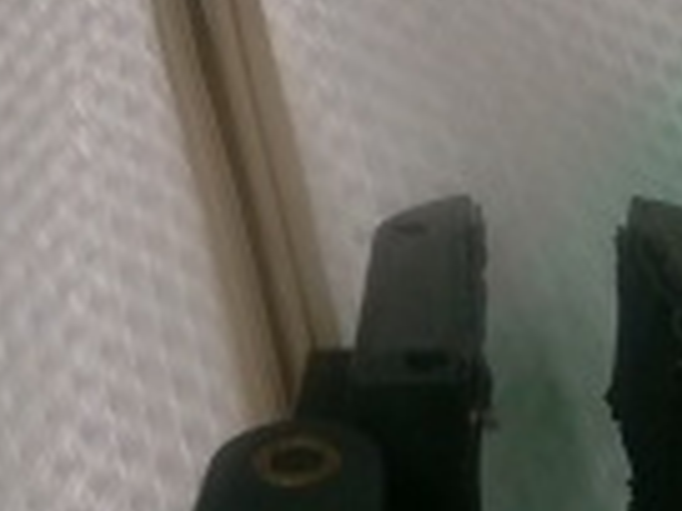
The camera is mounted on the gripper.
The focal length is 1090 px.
[request] From where this photo was taken, how far away is the zipper at x=218, y=22 (millimetres)? Answer in a sentence.
[reply] The depth of the zipper at x=218, y=22 is 138 millimeters.
[request] Determine the distance from the point at x=248, y=97 to the zipper at x=218, y=22. Use millimetres. Answer in a sentence.
[reply] Measured point to point, the point at x=248, y=97 and the zipper at x=218, y=22 are 11 millimeters apart.
[request] camera distance: the point at x=584, y=192 less than the point at x=433, y=288?
[reply] No.
[request] Where along the depth axis is the point at x=508, y=217, counting from the camera (millimetres)? Answer in a sentence.
[reply] The camera is separated from the point at x=508, y=217 by 132 millimeters.
[request] Where along the depth axis is the point at x=248, y=97, counting from the camera (millimetres)? Answer in a sentence.
[reply] From where the picture was taken, the point at x=248, y=97 is about 136 millimeters away.
